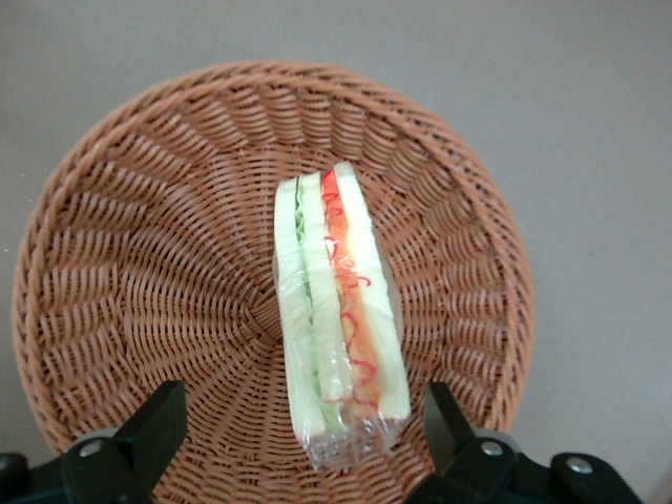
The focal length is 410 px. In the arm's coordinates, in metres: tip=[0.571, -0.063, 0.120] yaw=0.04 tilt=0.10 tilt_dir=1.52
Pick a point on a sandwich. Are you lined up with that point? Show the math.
Sandwich: pixel (335, 316)
Where the gripper would land: (308, 387)
Offset right in the picture ≈ 0.011 m
Offset up in the picture ≈ 0.027 m
Picture right, in the arm's axes = (cos(yaw), sin(yaw)) = (cos(0.04), sin(0.04)) = (0.999, 0.040)
Picture up, in the arm's axes = (-sin(yaw), cos(yaw)) = (-0.040, 0.999)
Move = offset right × picture right + offset up × picture up = 0.011 × (0.999, 0.040) + 0.027 × (-0.040, 0.999) = (0.010, 0.027) m
New position = tip + move = (0.571, -0.063) + (0.010, 0.027) = (0.581, -0.036) m
Length of the move = √(0.010² + 0.027²) = 0.029 m
Lined up (within 0.02 m)? 0.029 ≥ 0.02, so no
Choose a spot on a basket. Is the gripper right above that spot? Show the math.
Basket: pixel (148, 263)
Where the gripper would land: (308, 387)
Offset right in the picture ≈ -0.111 m
Offset up in the picture ≈ 0.043 m
Picture right, in the arm's axes = (cos(yaw), sin(yaw)) = (cos(0.04), sin(0.04)) = (0.999, 0.040)
Picture up, in the arm's axes = (-sin(yaw), cos(yaw)) = (-0.040, 0.999)
Move = offset right × picture right + offset up × picture up = -0.111 × (0.999, 0.040) + 0.043 × (-0.040, 0.999) = (-0.113, 0.039) m
New position = tip + move = (0.571, -0.063) + (-0.113, 0.039) = (0.458, -0.024) m
Length of the move = √((-0.113)² + 0.039²) = 0.120 m
Lined up (within 0.02 m)? 0.120 ≥ 0.02, so no
